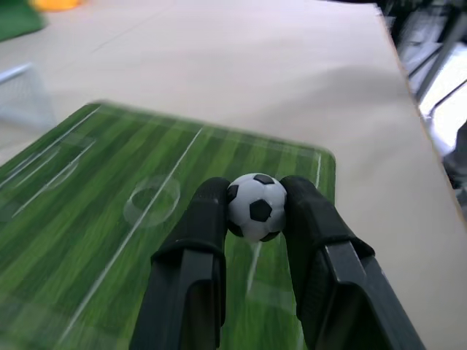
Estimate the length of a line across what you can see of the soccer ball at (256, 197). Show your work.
Actual span ≈ 2.2 cm
Edges: (256, 173), (256, 241)
Span in pixels = 241 − 173 = 68 px
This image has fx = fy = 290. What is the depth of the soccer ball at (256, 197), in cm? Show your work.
Depth = focal length × actual span ÷ span in pixels = 290 × 2.2 ÷ 68 = 9.4 cm
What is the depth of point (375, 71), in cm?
37.7
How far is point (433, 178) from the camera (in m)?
0.226
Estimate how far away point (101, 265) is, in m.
0.166
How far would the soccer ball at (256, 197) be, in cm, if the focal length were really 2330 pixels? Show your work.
Depth = focal length × actual span ÷ span in pixels = 2330 × 2.2 ÷ 68 = 75.4 cm
